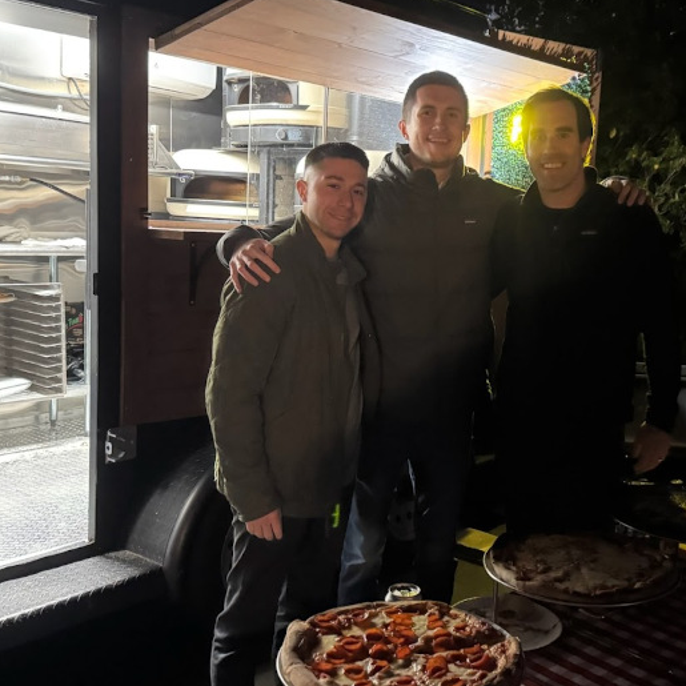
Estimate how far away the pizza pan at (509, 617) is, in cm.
211.9
